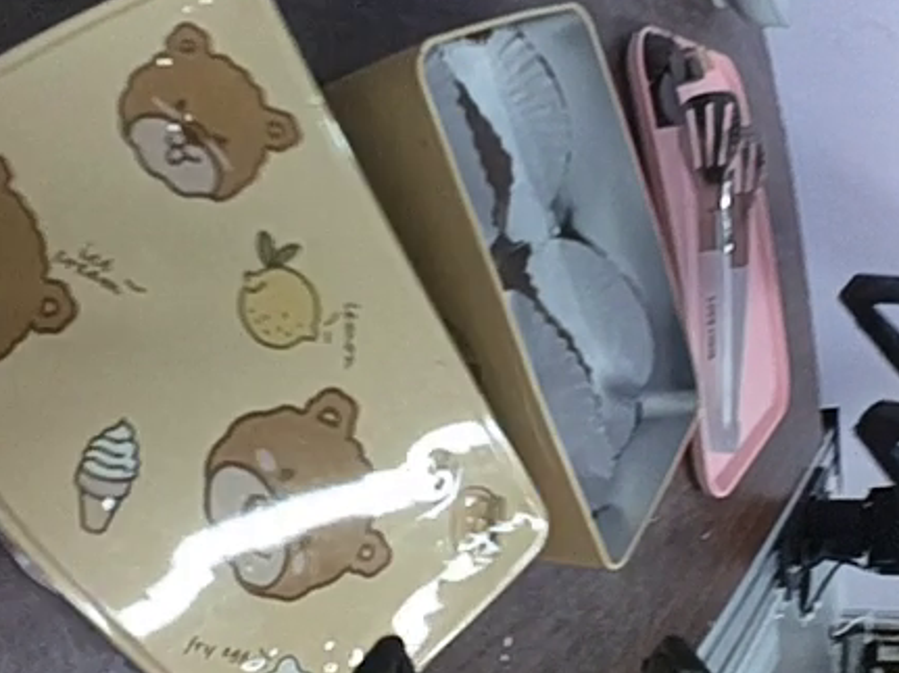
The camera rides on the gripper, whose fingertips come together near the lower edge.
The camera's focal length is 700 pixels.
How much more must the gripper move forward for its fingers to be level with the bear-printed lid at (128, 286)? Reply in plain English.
To be level with the bear-printed lid, the gripper must still advance 5.7 cm.
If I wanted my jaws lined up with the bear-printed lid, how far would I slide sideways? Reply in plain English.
The side-to-side move that centers the gripper on the bear-printed lid is 8.5 cm to the left.
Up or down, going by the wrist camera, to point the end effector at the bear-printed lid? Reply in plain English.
The gripper, to aim squarely at the bear-printed lid, must move in the image up.
